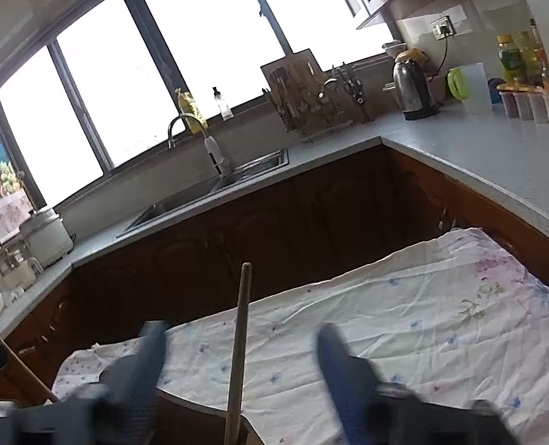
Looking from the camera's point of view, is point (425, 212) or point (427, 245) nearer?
point (427, 245)

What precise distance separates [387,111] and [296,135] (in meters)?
0.489

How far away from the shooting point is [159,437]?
0.163 metres

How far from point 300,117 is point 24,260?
59.65 inches

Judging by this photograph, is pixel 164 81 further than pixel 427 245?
Yes

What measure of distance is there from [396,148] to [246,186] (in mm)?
538

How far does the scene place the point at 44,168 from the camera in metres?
1.883

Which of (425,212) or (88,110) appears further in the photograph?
(88,110)

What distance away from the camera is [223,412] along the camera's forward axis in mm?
155

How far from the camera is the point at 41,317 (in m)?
1.007

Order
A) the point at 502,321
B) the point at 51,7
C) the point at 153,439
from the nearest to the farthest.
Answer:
1. the point at 153,439
2. the point at 502,321
3. the point at 51,7

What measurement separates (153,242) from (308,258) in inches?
24.53

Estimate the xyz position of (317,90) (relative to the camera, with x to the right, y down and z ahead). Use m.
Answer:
(0.207, -0.602, 1.385)

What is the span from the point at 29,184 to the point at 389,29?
8.611 feet

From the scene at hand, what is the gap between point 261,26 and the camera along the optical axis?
5.268ft

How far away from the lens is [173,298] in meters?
1.329

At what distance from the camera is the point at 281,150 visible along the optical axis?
1551 millimetres

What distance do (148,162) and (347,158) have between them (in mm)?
1178

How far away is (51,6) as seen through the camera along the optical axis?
133.7 centimetres

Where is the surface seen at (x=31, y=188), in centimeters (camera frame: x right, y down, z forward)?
(-176.5, -28.5, 187.6)

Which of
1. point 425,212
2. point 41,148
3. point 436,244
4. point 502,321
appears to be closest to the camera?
point 502,321

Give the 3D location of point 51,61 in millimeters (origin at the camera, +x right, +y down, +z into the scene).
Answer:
(-1471, -1150, 1611)

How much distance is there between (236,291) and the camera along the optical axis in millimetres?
1311
